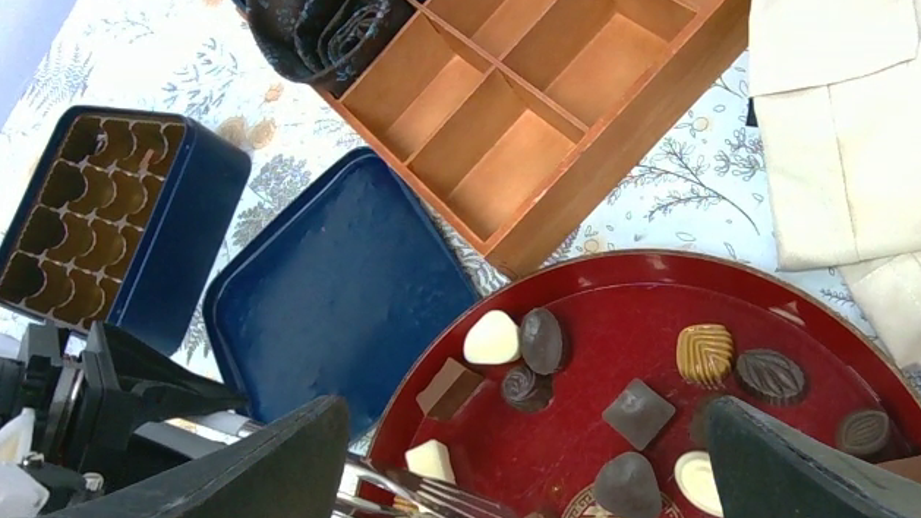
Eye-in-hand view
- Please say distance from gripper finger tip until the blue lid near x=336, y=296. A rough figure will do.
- 32 cm.
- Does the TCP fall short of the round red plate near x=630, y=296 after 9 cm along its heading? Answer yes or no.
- Yes.
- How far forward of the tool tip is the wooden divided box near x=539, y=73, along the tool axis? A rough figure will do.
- 30 cm.
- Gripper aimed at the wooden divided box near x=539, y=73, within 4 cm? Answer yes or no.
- No.
